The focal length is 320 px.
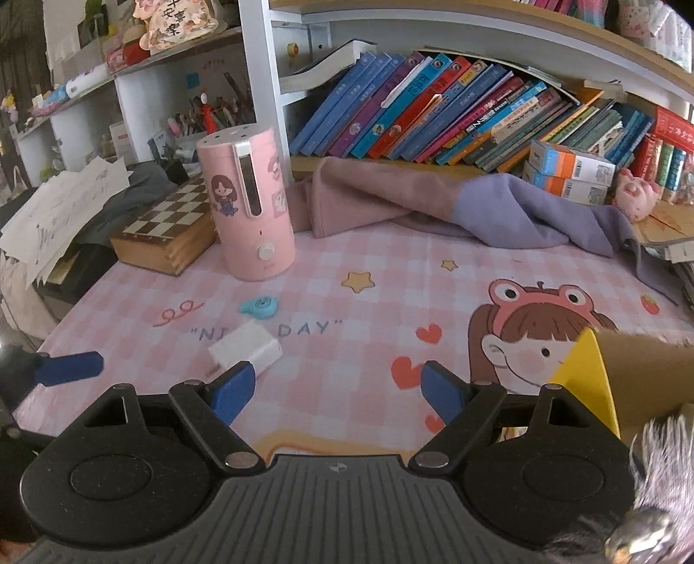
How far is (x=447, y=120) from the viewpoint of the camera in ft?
1.478

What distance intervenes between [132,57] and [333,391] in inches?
29.34

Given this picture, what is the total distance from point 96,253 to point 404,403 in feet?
1.682

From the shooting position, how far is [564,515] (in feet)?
0.113

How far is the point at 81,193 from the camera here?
51.8 centimetres

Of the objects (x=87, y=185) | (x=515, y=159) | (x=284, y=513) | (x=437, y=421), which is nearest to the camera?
(x=284, y=513)

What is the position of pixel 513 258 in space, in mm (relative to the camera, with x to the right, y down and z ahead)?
(227, -39, 369)

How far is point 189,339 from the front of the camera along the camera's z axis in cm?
30.9

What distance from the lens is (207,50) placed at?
2.023 ft

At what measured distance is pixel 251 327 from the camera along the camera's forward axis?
0.922 ft

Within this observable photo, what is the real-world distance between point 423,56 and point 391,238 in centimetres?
30.3

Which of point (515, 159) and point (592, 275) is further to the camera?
point (515, 159)

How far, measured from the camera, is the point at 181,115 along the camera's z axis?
709 mm

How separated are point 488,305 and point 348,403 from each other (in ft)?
0.593

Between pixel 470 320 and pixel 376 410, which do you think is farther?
pixel 470 320

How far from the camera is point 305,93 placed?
1.660ft

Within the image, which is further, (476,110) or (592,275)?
(476,110)

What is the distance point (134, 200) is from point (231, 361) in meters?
0.391

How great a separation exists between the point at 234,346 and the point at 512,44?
0.711m

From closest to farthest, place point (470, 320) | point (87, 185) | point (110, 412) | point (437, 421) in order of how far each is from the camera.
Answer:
point (110, 412) < point (437, 421) < point (470, 320) < point (87, 185)

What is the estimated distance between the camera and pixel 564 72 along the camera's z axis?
0.417 metres

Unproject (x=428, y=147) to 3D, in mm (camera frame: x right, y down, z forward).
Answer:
(154, -237, 492)

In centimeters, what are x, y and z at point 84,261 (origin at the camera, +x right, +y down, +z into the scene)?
(-41.6, -4.6, 41.7)
